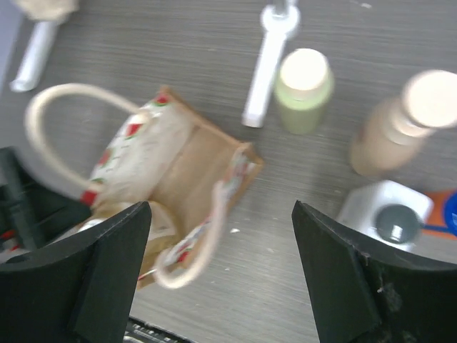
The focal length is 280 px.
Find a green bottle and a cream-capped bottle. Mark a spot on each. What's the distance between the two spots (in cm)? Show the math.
Green bottle: pixel (305, 82), depth ≈ 30.0 cm
Cream-capped bottle: pixel (398, 125), depth ≈ 26.0 cm
Difference across the image ≈ 9.3 cm
Depth difference = 30.0 - 26.0 = 4.0 cm
Total distance = √(difference across the image² + depth difference²) = √(9.3² + 4.0²) = 10.1 cm
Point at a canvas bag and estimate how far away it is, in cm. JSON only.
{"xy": [213, 167], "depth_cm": 47.5}
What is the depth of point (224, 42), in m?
0.50
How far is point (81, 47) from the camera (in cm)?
57.3
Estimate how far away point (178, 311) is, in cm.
46.1
